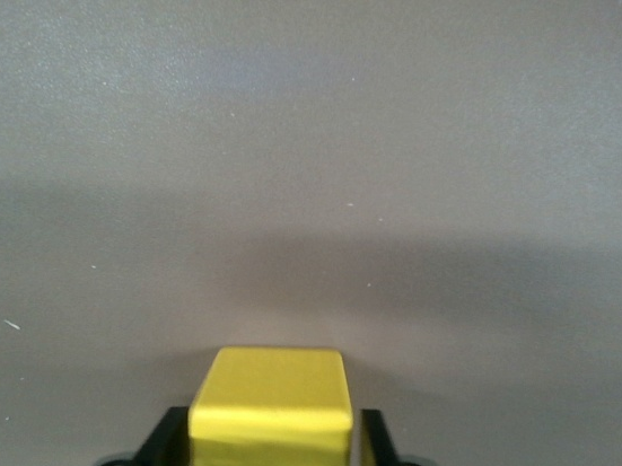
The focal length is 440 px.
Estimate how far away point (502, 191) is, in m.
0.17
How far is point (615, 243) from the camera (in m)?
0.17
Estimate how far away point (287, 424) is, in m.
0.13
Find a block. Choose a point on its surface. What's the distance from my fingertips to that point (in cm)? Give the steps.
Where the fingertips would meet: at (277, 431), depth ≈ 16.4 cm
Block: at (271, 453), depth ≈ 13.2 cm
Forward = object depth − fingertip depth = 13.2 − 16.4 = -3.2 cm
Right of the fingertips ≈ 0.0 cm
Down from the fingertips ≈ -0.5 cm
Straight-line distance = √(forward² + right² + down²) = √((-3.2)² + 0.0² + (-0.5)²) = 3.2 cm
